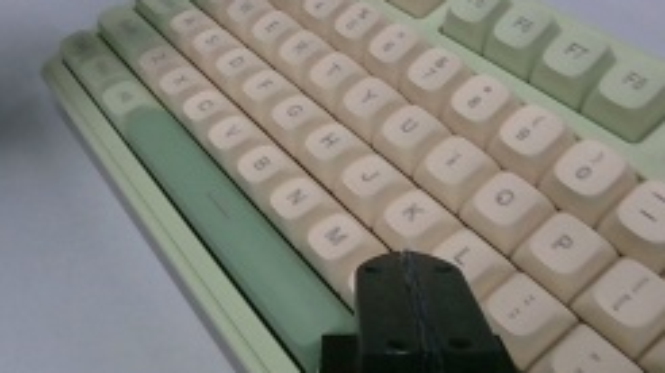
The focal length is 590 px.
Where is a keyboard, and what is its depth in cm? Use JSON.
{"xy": [336, 106], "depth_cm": 18.6}
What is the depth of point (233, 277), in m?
0.163
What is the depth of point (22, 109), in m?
0.272
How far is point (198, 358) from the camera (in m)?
0.179
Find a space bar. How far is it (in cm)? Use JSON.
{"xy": [301, 309], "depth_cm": 14.8}
